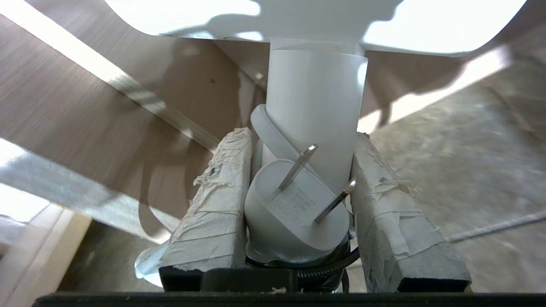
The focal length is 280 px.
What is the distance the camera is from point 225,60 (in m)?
0.28

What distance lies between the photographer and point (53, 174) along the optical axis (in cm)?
15.0

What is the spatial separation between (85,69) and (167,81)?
0.05 meters

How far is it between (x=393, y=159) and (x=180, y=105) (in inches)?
8.70

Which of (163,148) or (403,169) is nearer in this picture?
(163,148)

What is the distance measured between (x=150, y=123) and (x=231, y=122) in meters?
0.07

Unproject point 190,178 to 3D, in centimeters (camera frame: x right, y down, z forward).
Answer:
(-6.7, 1.8, 20.9)

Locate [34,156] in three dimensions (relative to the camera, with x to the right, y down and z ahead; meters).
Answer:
(-0.127, 0.001, 0.140)

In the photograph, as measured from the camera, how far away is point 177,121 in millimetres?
214

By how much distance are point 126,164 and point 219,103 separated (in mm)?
102

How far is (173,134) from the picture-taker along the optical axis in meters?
0.21

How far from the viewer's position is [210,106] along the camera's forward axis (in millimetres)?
239

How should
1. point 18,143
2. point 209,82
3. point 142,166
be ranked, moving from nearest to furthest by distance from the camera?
point 18,143, point 142,166, point 209,82

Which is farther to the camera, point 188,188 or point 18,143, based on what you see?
point 188,188

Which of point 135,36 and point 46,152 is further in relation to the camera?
point 135,36

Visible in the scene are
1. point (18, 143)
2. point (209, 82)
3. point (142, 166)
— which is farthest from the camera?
point (209, 82)

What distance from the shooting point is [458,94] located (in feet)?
0.90

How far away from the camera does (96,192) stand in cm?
16.3

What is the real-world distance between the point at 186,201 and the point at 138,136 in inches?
2.24

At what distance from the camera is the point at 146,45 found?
0.690 feet

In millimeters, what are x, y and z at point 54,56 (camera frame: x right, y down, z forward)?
(-139, -62, 167)

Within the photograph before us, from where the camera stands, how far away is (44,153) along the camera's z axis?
0.14m

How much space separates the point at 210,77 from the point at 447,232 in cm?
24.8
